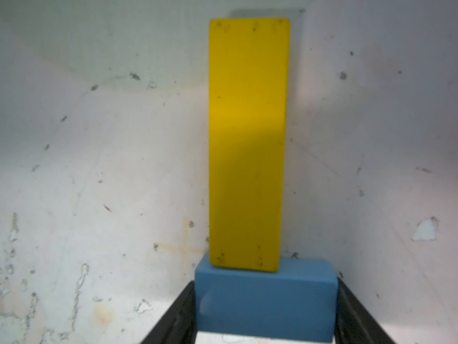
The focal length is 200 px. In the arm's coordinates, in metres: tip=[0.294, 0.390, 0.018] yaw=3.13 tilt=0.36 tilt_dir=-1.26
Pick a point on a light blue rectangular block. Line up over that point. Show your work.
Light blue rectangular block: pixel (263, 308)
Spot straight below the gripper: (258, 285)
Error right in the image ≈ 0.004 m
Error up in the image ≈ 0.000 m
Image right, in the arm's axes = (cos(yaw), sin(yaw)) = (cos(3.13), sin(3.13)) = (-1.000, 0.012)
Image up, in the arm's axes = (-sin(yaw), cos(yaw)) = (-0.012, -1.000)
Move = error right * image right + error up * image up = 0.004 * (-1.000, 0.012) + 0.000 * (-0.012, -1.000) = (-0.004, 0.000) m
Target = tip + move = (0.294, 0.390) + (-0.004, 0.000) = (0.290, 0.390) m
Distance to move = sqrt((-0.004)^2 + 0.000^2) = 0.004 m
Already lined up (within 0.02 m)? 0.004 < 0.02, so yes
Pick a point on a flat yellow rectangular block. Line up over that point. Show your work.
Flat yellow rectangular block: pixel (249, 143)
Spot straight below the gripper: (258, 285)
Error right in the image ≈ -0.003 m
Error up in the image ≈ 0.062 m
Image right, in the arm's axes = (cos(yaw), sin(yaw)) = (cos(3.13), sin(3.13)) = (-1.000, 0.012)
Image up, in the arm's axes = (-sin(yaw), cos(yaw)) = (-0.012, -1.000)
Move = error right * image right + error up * image up = -0.003 * (-1.000, 0.012) + 0.062 * (-0.012, -1.000) = (0.002, -0.062) m
Target = tip + move = (0.294, 0.390) + (0.002, -0.062) = (0.296, 0.328) m
Distance to move = sqrt(0.002^2 + (-0.062)^2) = 0.062 m
Already lined up (within 0.02 m)? 0.062 >= 0.02, so no
